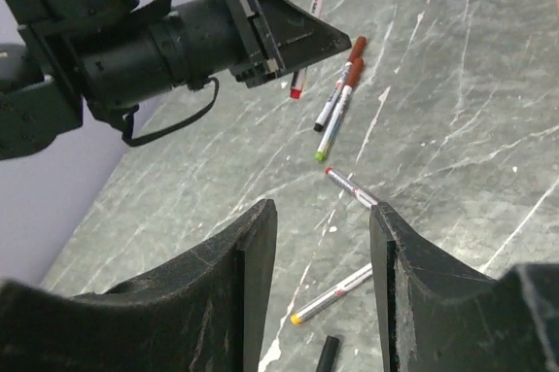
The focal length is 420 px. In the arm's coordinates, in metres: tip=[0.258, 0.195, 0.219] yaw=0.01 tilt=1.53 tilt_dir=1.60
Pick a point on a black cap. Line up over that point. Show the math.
Black cap: pixel (326, 362)
Going straight down, the gripper lands at: (487, 345)
Offset right in the image ~ -0.129 m
Offset up in the image ~ 0.000 m
Image right, in the arm's axes = (cos(yaw), sin(yaw)) = (cos(0.01), sin(0.01)) = (1.000, 0.010)
Image up, in the arm's axes = (-sin(yaw), cos(yaw)) = (-0.010, 1.000)
Move = offset right * image right + offset up * image up = -0.129 * (1.000, 0.010) + 0.000 * (-0.010, 1.000) = (-0.129, -0.001) m
Target = tip + move = (0.258, 0.195) + (-0.129, -0.001) = (0.129, 0.194) m
Distance to move = sqrt((-0.129)**2 + (-0.001)**2) = 0.129 m
Lined up before moving (within 0.02 m)? 0.129 >= 0.02, so no
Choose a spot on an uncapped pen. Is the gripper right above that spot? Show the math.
Uncapped pen: pixel (354, 188)
Going straight down, the gripper lands at: (487, 345)
Offset right in the image ~ -0.098 m
Offset up in the image ~ 0.158 m
Image right, in the arm's axes = (cos(yaw), sin(yaw)) = (cos(0.01), sin(0.01)) = (1.000, 0.010)
Image up, in the arm's axes = (-sin(yaw), cos(yaw)) = (-0.010, 1.000)
Move = offset right * image right + offset up * image up = -0.098 * (1.000, 0.010) + 0.158 * (-0.010, 1.000) = (-0.100, 0.157) m
Target = tip + move = (0.258, 0.195) + (-0.100, 0.157) = (0.158, 0.352) m
Distance to move = sqrt((-0.100)**2 + 0.157**2) = 0.186 m
Lined up (within 0.02 m)? 0.186 >= 0.02, so no
